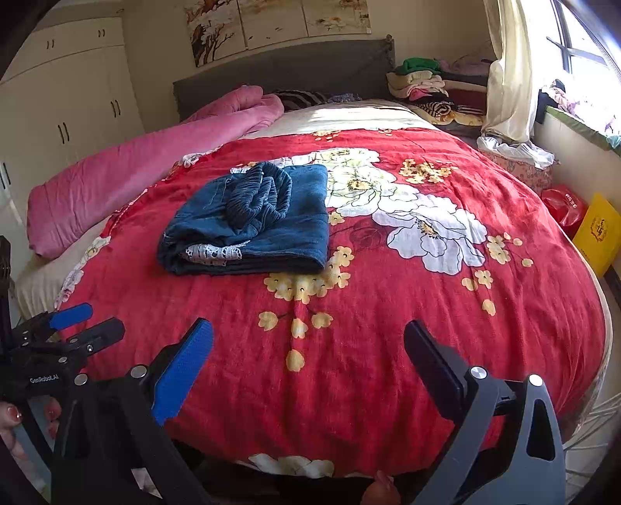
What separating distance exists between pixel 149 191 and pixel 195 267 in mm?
378

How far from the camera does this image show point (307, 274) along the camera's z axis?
0.23 m

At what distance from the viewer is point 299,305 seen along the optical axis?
0.20m

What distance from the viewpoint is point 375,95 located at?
1649 millimetres

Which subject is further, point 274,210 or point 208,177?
point 208,177

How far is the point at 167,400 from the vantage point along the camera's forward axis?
0.06 meters

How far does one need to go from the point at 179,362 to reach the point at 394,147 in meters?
0.56

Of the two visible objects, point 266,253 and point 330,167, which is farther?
point 330,167

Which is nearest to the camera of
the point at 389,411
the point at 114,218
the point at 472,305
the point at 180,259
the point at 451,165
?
the point at 389,411

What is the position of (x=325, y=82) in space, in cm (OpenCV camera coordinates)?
(15.0, -147.1, 164.0)

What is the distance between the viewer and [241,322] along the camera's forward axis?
0.668 feet

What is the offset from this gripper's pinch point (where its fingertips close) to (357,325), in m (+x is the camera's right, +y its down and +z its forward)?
(0.038, 0.019, 0.053)

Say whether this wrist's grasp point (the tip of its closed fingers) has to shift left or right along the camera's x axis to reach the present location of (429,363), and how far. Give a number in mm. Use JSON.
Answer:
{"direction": "right", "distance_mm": 47}

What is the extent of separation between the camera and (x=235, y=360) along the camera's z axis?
0.584 ft

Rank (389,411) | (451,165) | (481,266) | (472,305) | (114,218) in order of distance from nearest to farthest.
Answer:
(389,411)
(472,305)
(481,266)
(451,165)
(114,218)

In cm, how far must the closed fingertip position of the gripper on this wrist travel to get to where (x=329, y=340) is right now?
5.9

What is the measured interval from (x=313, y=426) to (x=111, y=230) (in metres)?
0.59

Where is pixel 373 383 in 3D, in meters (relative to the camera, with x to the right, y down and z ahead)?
(0.047, 0.092, 0.150)

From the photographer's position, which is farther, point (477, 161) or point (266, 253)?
point (477, 161)

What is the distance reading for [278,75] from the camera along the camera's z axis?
5.427ft

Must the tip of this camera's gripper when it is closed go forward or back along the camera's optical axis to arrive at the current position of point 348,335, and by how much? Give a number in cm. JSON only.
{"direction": "forward", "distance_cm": 4.9}

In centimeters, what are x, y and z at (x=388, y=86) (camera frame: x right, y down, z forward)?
(69.1, -145.7, 158.1)

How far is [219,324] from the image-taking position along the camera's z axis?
0.20m

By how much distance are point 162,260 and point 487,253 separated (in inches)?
14.65

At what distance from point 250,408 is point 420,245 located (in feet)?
0.74

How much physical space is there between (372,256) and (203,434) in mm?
233

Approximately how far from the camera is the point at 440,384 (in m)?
0.07
